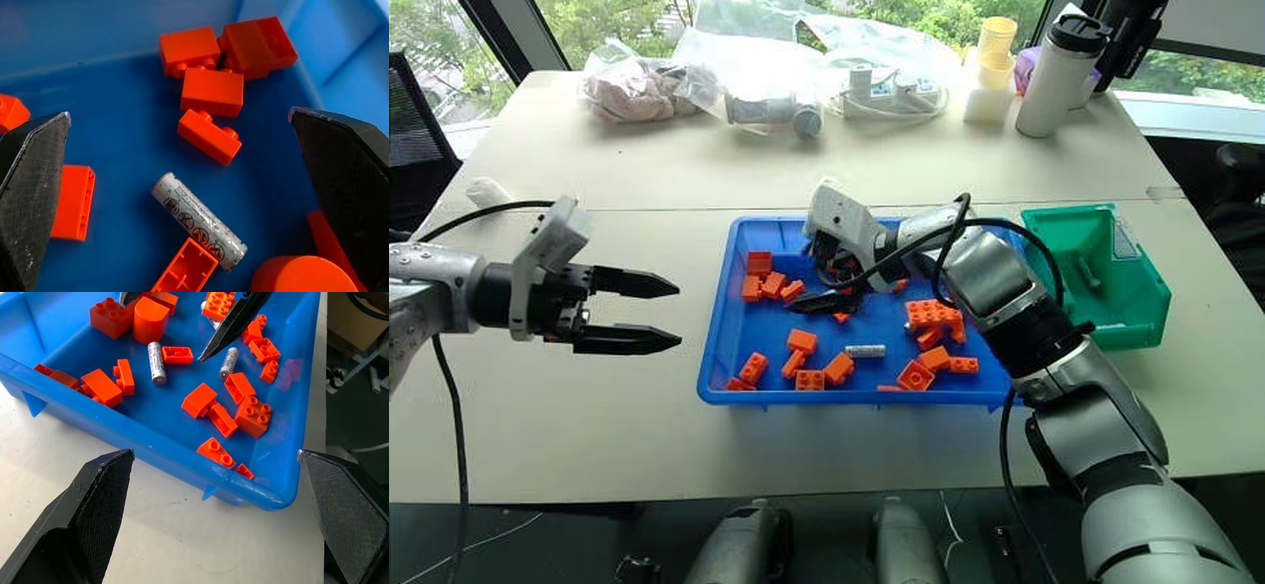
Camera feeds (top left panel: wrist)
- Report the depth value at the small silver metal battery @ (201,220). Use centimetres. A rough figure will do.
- 14 centimetres
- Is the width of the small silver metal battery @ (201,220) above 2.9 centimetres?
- no
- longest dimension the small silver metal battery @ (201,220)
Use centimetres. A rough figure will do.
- 5 centimetres
